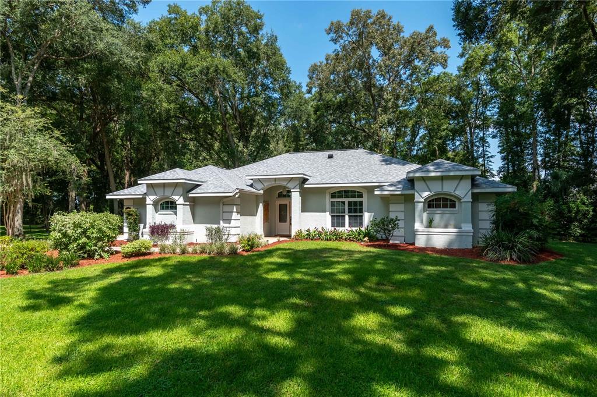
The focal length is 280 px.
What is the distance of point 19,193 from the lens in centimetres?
1291

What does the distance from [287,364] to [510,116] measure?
25.8m

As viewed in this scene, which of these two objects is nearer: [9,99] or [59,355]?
[59,355]

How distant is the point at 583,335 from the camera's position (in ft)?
13.7

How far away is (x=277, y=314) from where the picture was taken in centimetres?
496

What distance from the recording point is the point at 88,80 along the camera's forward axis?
1884 centimetres

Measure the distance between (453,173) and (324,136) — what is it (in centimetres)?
1747

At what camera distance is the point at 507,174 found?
23.3m

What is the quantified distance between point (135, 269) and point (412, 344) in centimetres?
819

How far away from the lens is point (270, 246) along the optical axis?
12656mm

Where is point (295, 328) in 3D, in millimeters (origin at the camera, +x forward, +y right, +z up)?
(4391, -41, -2040)

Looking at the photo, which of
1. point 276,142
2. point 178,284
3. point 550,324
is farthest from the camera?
point 276,142

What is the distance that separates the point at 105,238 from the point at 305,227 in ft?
29.8

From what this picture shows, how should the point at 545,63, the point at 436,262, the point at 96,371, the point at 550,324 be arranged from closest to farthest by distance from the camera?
the point at 96,371 → the point at 550,324 → the point at 436,262 → the point at 545,63

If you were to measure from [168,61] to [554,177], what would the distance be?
2817 cm

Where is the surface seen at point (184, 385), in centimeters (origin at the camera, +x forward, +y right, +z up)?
(304, -124, -203)

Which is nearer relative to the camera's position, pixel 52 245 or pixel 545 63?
pixel 52 245

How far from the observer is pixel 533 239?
33.1ft

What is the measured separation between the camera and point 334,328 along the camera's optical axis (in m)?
4.40

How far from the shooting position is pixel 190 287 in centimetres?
664

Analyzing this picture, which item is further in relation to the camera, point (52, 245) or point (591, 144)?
point (591, 144)

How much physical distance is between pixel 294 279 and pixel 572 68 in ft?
56.1

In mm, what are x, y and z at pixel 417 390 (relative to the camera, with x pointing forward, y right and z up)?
(2939, 1250, -2020)
